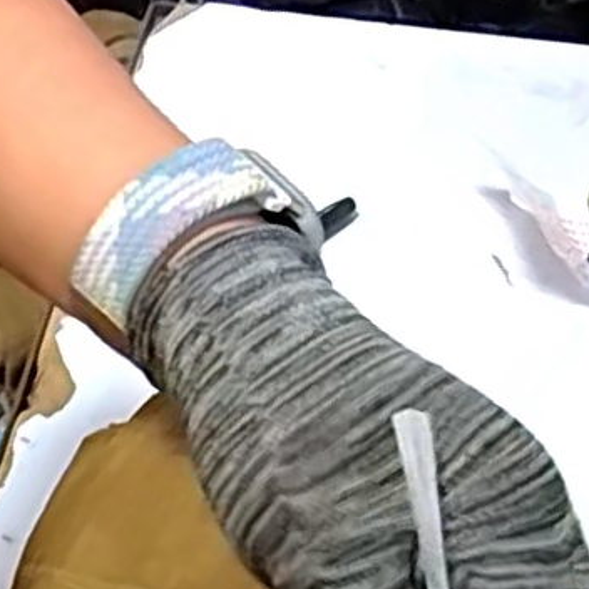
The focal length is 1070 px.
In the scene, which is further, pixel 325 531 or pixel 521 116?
pixel 521 116

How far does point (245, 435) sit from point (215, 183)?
6.8cm

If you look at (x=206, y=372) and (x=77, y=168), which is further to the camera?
(x=77, y=168)

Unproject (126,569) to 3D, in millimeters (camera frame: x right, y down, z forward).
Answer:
(-43, 71, 277)

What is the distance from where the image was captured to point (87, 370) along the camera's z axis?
65.2 cm

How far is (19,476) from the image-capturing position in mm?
610

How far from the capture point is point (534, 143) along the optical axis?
83.9 cm

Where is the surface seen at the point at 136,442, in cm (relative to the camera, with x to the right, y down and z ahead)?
(-4.9, 4.6, 33.4)

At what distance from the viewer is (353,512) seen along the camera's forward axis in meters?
0.224

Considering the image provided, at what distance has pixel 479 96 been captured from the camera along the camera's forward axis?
869mm

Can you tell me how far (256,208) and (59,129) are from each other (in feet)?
0.194

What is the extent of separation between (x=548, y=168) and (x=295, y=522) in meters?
0.639

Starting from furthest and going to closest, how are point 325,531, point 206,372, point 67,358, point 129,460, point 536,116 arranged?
1. point 536,116
2. point 67,358
3. point 129,460
4. point 206,372
5. point 325,531

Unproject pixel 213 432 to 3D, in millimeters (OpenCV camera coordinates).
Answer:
(-18, 31, 241)

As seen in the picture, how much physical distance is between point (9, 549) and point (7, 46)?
1.153ft

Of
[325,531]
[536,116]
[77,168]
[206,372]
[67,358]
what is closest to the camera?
[325,531]

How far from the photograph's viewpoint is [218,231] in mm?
263

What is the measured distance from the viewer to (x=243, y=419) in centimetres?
23.7

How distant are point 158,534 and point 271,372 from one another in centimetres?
6.7

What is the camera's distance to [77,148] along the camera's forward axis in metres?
0.287

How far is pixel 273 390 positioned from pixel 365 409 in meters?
0.021

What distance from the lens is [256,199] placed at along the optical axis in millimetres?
275

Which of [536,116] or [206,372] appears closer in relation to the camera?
[206,372]
